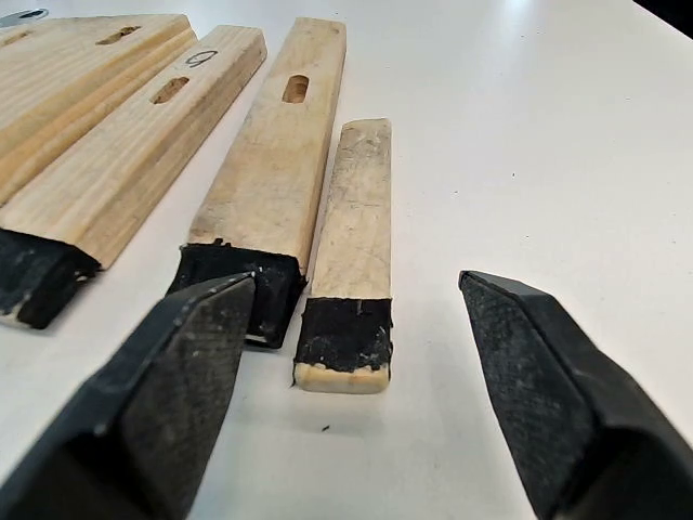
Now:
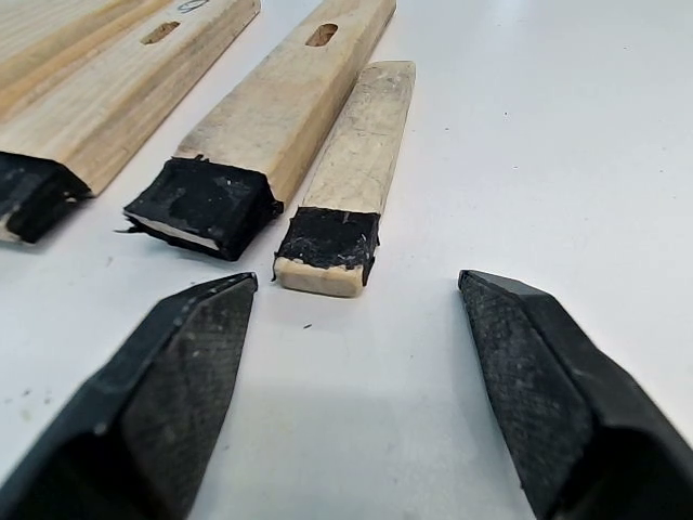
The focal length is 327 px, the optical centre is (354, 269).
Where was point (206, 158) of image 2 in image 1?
[226, 243]
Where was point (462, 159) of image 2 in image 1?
[475, 227]
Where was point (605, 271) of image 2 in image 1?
[625, 356]
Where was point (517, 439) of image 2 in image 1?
on the gripper
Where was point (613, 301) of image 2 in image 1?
hidden
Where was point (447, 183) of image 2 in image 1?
[461, 254]
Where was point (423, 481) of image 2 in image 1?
out of view
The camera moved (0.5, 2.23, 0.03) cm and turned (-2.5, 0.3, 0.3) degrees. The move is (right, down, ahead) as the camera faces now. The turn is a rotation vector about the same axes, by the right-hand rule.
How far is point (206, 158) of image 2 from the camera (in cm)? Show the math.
In image 1: (226, 243)
Lens distortion: small
With the camera's turn undone = (226, 243) rotated by (2.5, -0.3, -0.3) degrees = (223, 229)
Shift in y = 229 − 158 = 71 px
Pixels from centre = 229 − 269 = -40 px
Depth = (focal length × move down − pixels from centre × move ahead) / shift = (327 × 2.23 − (-40) × 0.03) / 71 = (729.21 − (-1.2)) / 71 = 730.41 / 71 = 10.3 cm
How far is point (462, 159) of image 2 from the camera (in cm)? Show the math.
In image 1: (475, 227)
Lens distortion: small
With the camera's turn undone = (475, 227) rotated by (2.5, -0.3, -0.3) degrees = (474, 212)
Shift in y = 212 − 159 = 53 px
Pixels from centre = 212 − 269 = -57 px
Depth = (focal length × move down − pixels from centre × move ahead) / shift = (327 × 2.23 − (-57) × 0.03) / 53 = (729.21 − (-1.71)) / 53 = 730.92 / 53 = 13.8 cm
